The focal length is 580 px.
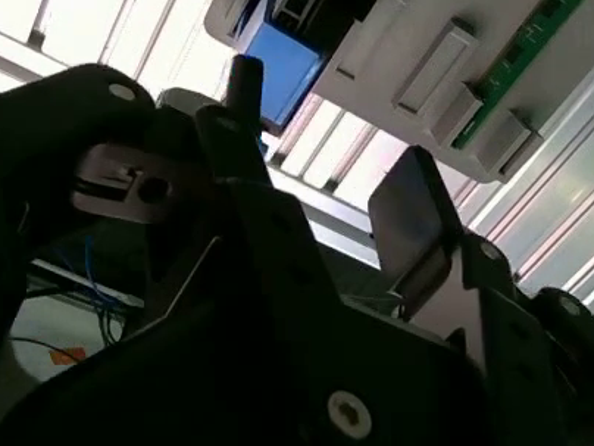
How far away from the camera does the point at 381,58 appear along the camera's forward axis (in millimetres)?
322

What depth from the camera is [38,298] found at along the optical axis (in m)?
1.30

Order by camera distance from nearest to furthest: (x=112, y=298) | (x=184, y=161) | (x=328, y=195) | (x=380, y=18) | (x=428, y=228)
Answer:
(x=184, y=161) → (x=428, y=228) → (x=380, y=18) → (x=328, y=195) → (x=112, y=298)

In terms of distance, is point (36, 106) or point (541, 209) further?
point (541, 209)

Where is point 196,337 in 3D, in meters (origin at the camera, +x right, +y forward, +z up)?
(-0.013, 0.075, -0.015)

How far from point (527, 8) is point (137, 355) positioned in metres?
0.31

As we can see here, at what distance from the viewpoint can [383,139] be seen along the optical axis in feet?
1.18

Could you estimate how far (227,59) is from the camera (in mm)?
330

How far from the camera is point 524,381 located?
84 mm

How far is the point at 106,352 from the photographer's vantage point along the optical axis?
0.227ft

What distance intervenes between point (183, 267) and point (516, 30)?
0.29 m

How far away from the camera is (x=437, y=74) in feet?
1.05

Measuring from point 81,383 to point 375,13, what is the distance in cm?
27.9

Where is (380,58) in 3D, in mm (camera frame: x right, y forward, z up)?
(47, 322, 93)

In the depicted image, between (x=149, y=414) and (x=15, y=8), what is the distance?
0.32 meters

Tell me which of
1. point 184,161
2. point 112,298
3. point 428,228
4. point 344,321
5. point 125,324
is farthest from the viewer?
point 125,324

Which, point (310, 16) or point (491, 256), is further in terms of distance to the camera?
point (310, 16)

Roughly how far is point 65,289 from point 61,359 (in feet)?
0.93

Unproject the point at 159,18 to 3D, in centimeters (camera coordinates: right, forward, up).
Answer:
(-7.7, 31.6, 11.5)

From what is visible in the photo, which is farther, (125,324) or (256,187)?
(125,324)

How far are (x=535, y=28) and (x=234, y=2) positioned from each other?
161 millimetres

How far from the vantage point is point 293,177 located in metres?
0.38

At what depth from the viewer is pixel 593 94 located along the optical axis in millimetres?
347
